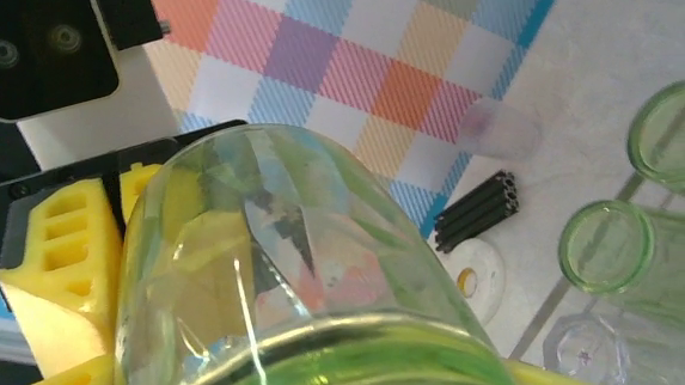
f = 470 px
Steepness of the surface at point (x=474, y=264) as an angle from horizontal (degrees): 1
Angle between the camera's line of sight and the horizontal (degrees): 20
